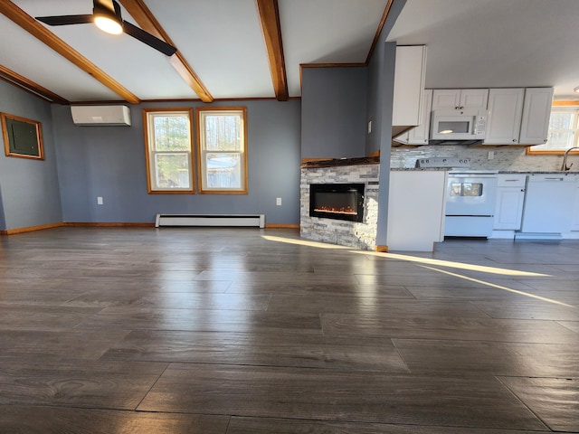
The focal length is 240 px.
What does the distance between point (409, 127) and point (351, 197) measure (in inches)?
37.5

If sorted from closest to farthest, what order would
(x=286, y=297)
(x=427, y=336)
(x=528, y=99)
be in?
(x=427, y=336), (x=286, y=297), (x=528, y=99)

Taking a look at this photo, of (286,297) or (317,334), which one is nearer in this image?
(317,334)

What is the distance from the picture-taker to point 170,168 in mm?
4121

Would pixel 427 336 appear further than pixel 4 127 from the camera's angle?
No

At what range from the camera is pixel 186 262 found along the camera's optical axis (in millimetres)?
2078

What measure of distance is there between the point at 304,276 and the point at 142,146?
385 centimetres

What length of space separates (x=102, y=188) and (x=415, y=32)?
4.97 m

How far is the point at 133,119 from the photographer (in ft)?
13.1

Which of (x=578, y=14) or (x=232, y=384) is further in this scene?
(x=578, y=14)

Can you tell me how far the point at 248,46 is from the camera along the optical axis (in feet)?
8.91

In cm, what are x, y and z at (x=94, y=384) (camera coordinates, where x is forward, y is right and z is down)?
(77, -63, 55)

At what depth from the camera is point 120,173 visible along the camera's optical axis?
4.11m

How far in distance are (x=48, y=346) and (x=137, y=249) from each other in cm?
174

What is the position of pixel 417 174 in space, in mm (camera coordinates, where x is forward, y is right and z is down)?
(2443, 1319, -443)

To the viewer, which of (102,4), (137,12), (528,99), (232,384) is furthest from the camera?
(528,99)

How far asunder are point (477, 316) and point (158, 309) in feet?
5.41

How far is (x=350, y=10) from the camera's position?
2.18 metres

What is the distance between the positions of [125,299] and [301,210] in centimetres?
237

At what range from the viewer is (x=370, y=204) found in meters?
2.55

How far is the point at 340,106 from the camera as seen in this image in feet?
10.4

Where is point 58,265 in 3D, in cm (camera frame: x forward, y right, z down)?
(199, -194, 41)

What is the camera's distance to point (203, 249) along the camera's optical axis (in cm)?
256
